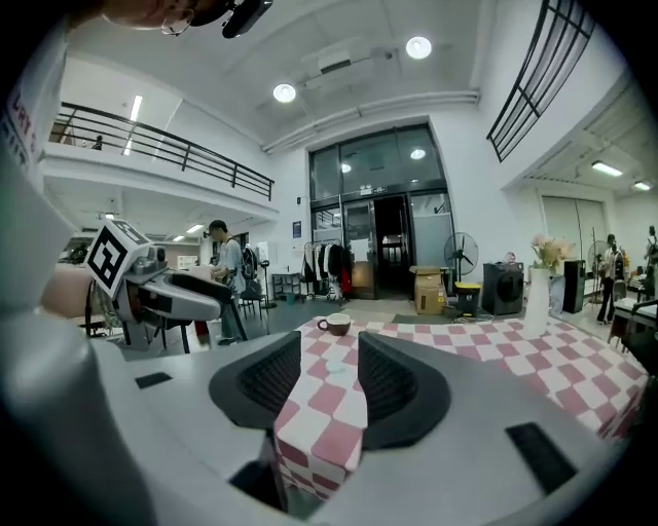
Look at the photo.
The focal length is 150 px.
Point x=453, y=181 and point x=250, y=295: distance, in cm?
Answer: Best guess: 454.3cm.
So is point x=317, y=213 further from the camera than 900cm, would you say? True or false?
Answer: False
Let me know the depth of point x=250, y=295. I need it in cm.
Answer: Roughly 249.1cm from the viewpoint.
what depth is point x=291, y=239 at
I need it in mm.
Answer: It's about 4216mm away.
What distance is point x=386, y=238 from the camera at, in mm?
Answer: 3682mm.
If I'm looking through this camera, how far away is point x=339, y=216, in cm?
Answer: The camera is 395.5cm from point x=339, y=216.
